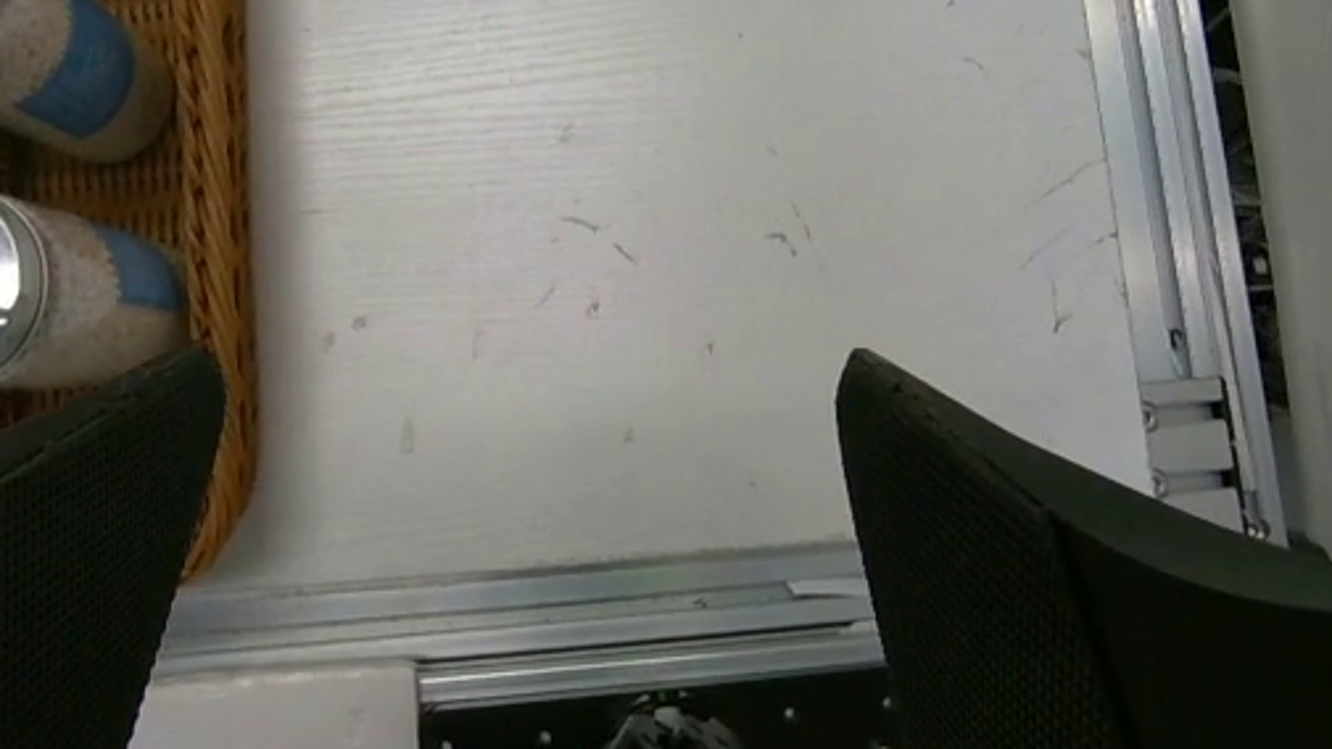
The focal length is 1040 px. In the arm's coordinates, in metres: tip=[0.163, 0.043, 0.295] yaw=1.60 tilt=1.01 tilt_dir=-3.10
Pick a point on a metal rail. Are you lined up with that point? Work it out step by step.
Metal rail: at (1122, 6)
Going straight down, the gripper lands at: (561, 383)
Gap right in the image ≈ 0.258 m
Gap up in the image ≈ 0.177 m
Image right, in the arm's axes = (cos(yaw), sin(yaw)) = (cos(1.60), sin(1.60)) = (-0.029, 1.000)
Image up, in the arm's axes = (-sin(yaw), cos(yaw)) = (-1.000, -0.029)
Move = gap right × image right + gap up × image up = 0.258 × (-0.029, 1.000) + 0.177 × (-1.000, -0.029) = (-0.184, 0.253) m
Target = tip + move = (0.163, 0.043) + (-0.184, 0.253) = (-0.021, 0.296) m
Distance to move = √((-0.184)² + 0.253²) = 0.313 m
Lined up (within 0.02 m)? 0.313 ≥ 0.02, so no
